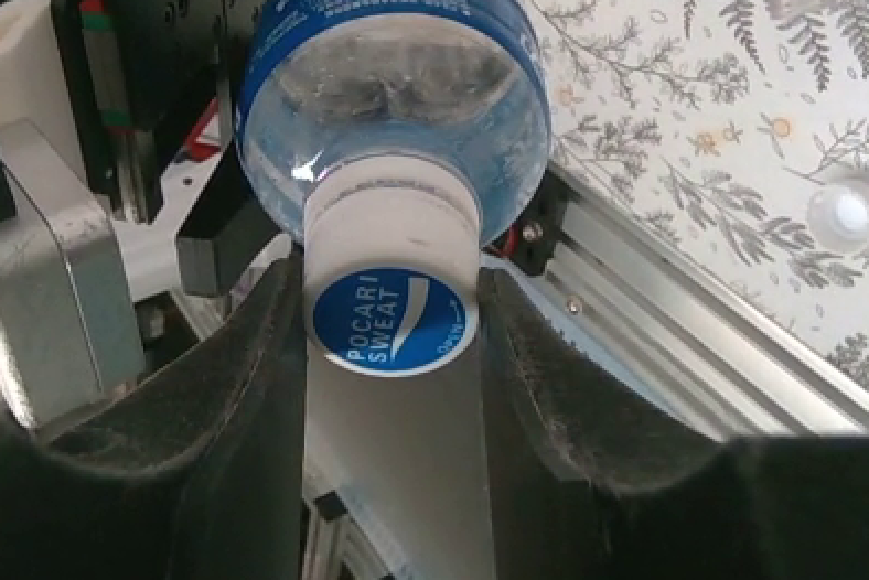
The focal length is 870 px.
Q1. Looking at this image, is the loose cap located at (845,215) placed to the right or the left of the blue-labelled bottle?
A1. right

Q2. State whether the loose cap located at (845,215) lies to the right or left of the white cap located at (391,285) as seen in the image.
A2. right

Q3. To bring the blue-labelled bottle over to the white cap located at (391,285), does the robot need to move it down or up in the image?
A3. down

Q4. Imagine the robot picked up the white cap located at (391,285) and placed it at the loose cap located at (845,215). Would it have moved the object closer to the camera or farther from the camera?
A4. farther

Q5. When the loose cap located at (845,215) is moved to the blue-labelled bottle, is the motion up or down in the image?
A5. up

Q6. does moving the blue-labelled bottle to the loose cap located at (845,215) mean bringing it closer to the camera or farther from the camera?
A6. farther

